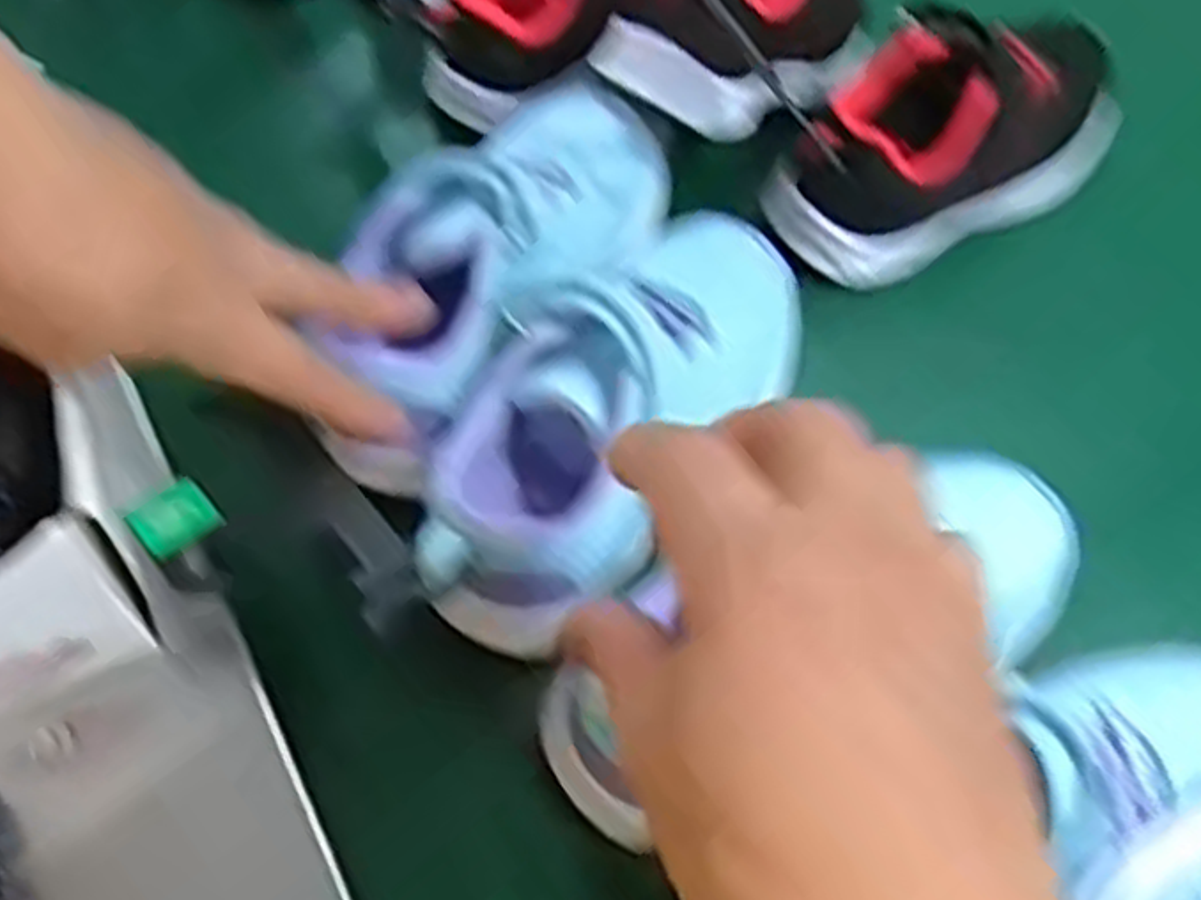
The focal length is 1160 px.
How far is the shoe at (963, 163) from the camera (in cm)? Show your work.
Edge pixels: (1063, 17), (837, 285)
Actual size across the view ≈ 13.8 cm
Size in the image = √((1063 - 837)² + (285 - 17)²) = 351 px
Distance from the camera = focal length · actual size / size in the image = 1160 · 13.8 / 351 = 45.6 cm
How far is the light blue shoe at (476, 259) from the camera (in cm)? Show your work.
Edge pixels: (626, 99), (319, 442)
Actual size across the view ≈ 16.4 cm
Size in the image = √((626 - 319)² + (442 - 99)²) = 460 px
Distance from the camera = focal length · actual size / size in the image = 1160 · 16.4 / 460 = 41.4 cm
